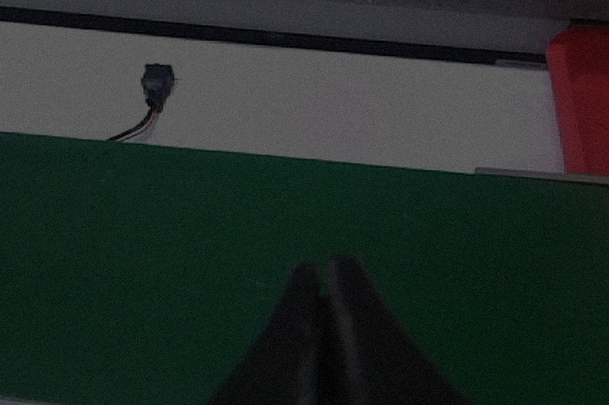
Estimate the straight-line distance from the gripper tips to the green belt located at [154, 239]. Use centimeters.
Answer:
The fingertips are 24.9 cm from the green belt located at [154, 239].
